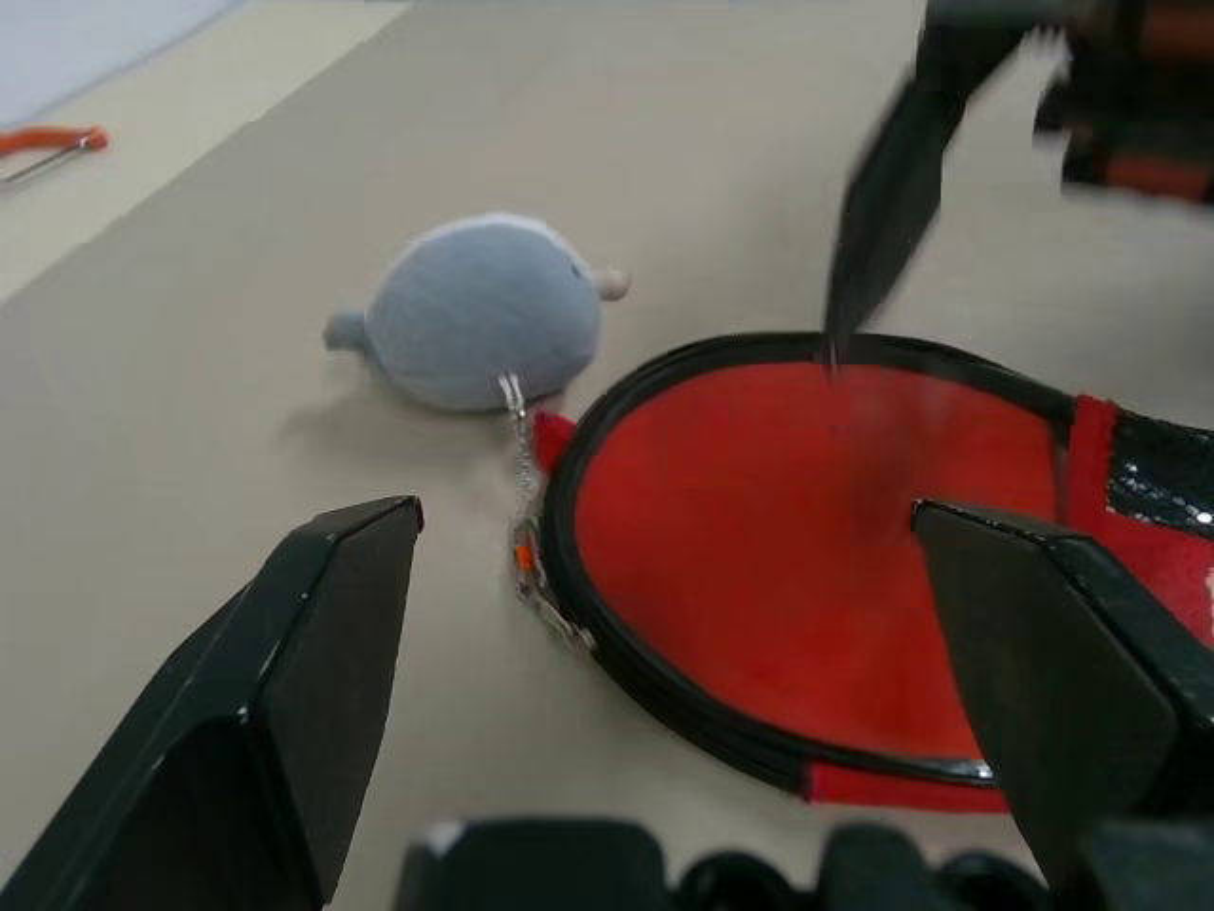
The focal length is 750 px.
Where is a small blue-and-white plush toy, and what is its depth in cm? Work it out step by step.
Location: (486, 298)
Endpoints: (398, 264), (582, 369)
Size in the image = sqrt((582 - 398)^2 + (369 - 264)^2) = 212 px
Physical size ≈ 6.9 cm
Distance from the camera = focal length * physical size / size in the image = 750 * 6.9 / 212 = 24.4 cm
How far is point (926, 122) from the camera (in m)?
0.15
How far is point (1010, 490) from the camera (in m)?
0.22
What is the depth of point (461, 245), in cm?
23.5
